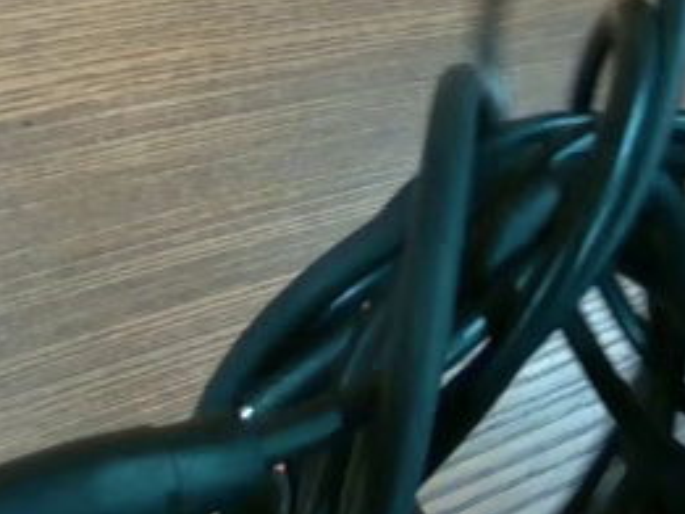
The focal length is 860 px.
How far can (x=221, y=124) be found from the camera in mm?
321

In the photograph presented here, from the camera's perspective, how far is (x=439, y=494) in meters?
0.321

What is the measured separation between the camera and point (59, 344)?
282 millimetres

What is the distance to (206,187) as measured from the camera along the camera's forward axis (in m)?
0.313

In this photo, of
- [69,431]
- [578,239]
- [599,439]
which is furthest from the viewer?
[599,439]

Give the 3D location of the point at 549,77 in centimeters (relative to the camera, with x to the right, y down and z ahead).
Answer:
(9.4, -8.2, 38.5)

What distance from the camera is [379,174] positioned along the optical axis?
34.1 cm

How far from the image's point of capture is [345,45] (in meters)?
0.349

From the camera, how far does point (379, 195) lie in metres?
0.339

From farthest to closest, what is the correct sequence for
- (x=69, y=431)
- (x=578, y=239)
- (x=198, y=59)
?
(x=198, y=59) → (x=69, y=431) → (x=578, y=239)

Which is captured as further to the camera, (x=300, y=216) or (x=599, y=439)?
(x=599, y=439)

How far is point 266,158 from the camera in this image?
325mm

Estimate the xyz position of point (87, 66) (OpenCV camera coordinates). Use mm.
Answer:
(-93, -70, 306)

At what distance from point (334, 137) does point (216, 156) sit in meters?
0.049

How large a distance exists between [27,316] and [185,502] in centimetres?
21.7

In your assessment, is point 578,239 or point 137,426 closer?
point 578,239

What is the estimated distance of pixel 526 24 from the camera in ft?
1.268

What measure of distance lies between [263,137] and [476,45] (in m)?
0.112

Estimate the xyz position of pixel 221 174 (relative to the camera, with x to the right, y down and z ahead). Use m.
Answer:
(-0.045, -0.031, 0.317)

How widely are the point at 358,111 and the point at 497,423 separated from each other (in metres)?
0.135

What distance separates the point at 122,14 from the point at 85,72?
2.8 cm
